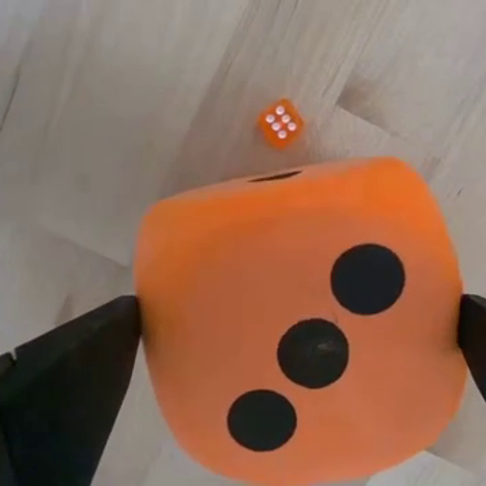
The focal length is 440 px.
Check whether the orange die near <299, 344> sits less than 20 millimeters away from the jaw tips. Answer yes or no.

yes

